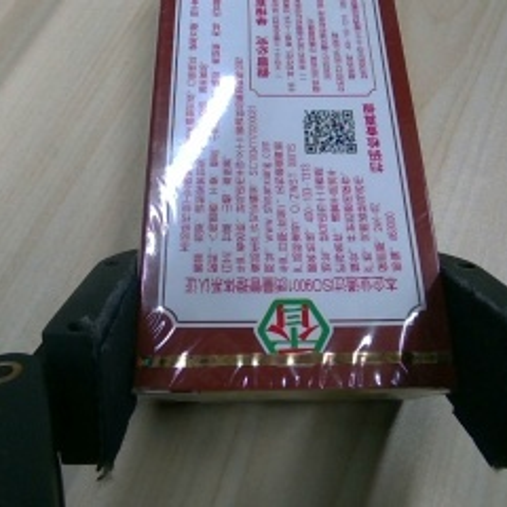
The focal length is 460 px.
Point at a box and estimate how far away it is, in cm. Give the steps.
Location: (288, 201)
Endpoints: (144, 200), (427, 200)
Size in the image = 427 - 144 = 283 px
True size ~ 5.2 cm
Depth = focal length * true size / size in the image = 460 * 5.2 / 283 = 8.5 cm
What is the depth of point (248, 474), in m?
0.101
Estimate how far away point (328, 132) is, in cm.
8.9
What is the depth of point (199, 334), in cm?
7.5
